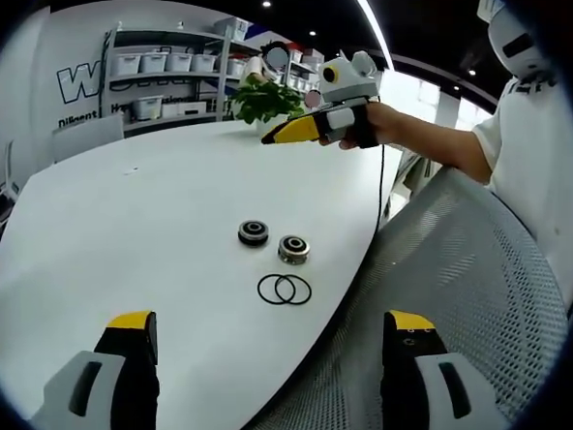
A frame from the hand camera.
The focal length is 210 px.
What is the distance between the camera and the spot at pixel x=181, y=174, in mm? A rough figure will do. 456 mm.
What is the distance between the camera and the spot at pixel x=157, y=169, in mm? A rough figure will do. 470 mm.
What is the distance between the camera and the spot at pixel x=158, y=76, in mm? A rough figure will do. 1501 mm.
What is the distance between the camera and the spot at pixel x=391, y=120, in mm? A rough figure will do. 248 mm.
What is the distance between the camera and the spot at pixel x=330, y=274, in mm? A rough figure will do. 258 mm.
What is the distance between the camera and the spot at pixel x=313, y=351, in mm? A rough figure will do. 172 mm.
